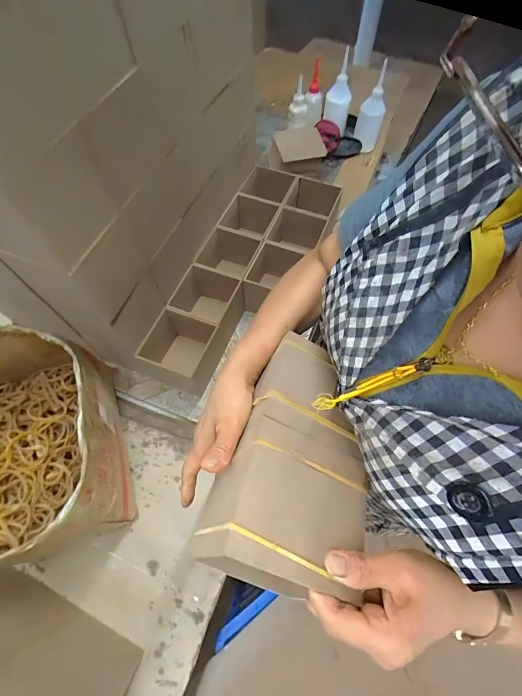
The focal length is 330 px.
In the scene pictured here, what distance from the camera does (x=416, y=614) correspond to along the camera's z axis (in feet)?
0.703

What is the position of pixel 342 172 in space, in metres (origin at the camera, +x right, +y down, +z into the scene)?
(0.240, -0.519, 0.965)

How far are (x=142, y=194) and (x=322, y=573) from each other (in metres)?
0.749

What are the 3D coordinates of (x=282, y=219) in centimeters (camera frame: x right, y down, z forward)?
(4.8, -29.0, 73.5)

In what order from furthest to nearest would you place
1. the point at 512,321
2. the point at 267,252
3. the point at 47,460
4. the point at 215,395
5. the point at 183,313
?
the point at 267,252 > the point at 183,313 > the point at 47,460 > the point at 215,395 > the point at 512,321

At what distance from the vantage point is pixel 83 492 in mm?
391

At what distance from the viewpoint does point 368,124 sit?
967 millimetres

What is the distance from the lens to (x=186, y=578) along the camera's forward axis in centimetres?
52.0

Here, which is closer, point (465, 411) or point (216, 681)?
point (465, 411)

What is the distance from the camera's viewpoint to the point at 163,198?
75.7 cm

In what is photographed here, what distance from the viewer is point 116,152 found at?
0.547 m

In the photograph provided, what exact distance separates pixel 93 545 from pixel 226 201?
787 mm

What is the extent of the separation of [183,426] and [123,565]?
0.234m

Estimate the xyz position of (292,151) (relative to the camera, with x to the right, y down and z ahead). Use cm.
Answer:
(10.0, -61.4, 101.8)

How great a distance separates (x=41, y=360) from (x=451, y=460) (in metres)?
0.620

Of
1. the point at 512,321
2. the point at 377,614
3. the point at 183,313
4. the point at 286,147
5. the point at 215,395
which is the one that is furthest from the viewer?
the point at 286,147

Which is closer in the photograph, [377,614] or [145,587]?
[377,614]

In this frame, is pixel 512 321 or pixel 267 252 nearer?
pixel 512 321

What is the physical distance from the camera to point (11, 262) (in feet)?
1.337

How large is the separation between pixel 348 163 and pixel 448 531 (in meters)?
1.024

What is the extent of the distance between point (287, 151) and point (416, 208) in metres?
0.907

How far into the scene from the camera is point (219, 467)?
286mm

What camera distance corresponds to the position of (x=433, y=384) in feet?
0.761
